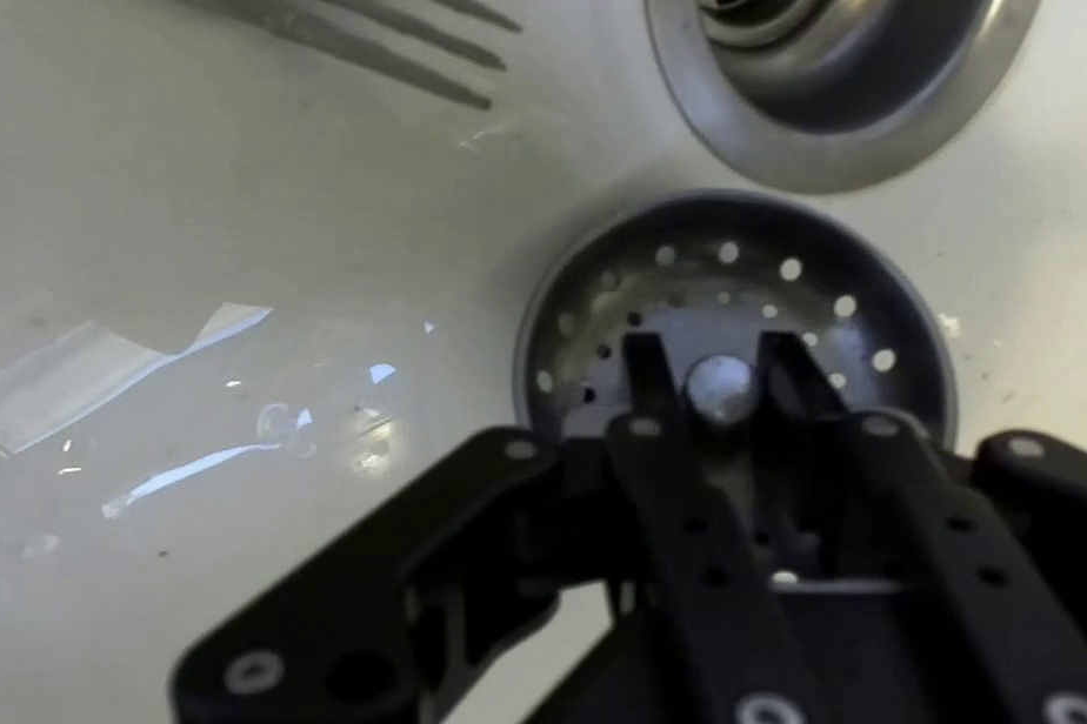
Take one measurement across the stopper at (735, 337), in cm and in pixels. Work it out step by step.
Physical span ≈ 4.7 cm
Opposite edges: (734, 421), (738, 193)
Span in pixels = √((738 − 734)² + (421 − 193)²) = 228 px
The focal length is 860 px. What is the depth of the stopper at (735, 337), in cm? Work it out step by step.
Depth = focal length × physical span / span in pixels = 860 × 4.7 / 228 = 17.7 cm
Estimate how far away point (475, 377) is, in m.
0.183
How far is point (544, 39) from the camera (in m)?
0.162
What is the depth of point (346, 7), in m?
0.145
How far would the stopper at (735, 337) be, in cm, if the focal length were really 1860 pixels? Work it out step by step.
Depth = focal length × physical span / span in pixels = 1860 × 4.7 / 228 = 38.3 cm
